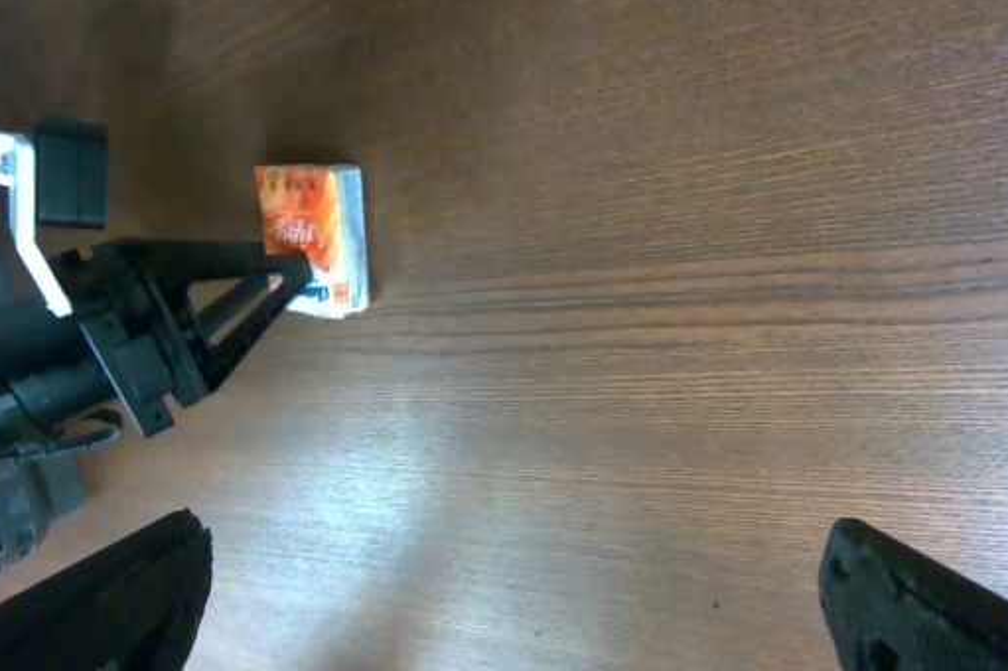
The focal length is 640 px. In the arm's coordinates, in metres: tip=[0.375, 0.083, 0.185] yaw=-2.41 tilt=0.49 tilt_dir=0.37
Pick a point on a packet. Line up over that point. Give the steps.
Packet: at (310, 194)
Going straight down, the gripper lands at: (726, 290)
Error right in the picture ≈ -0.200 m
Error up in the picture ≈ 0.033 m
Picture right, in the arm's axes = (cos(yaw), sin(yaw)) = (cos(-2.41), sin(-2.41)) = (-0.744, -0.668)
Picture up, in the arm's axes = (-sin(yaw), cos(yaw)) = (0.668, -0.744)
Move = error right × picture right + error up × picture up = -0.200 × (-0.744, -0.668) + 0.033 × (0.668, -0.744) = (0.171, 0.109) m
Goal = tip + move = (0.375, 0.083) + (0.171, 0.109) = (0.546, 0.192) m
Distance to move = √(0.171² + 0.109²) = 0.203 m
Lined up to begin with (within 0.02 m)? 0.203 ≥ 0.02, so no
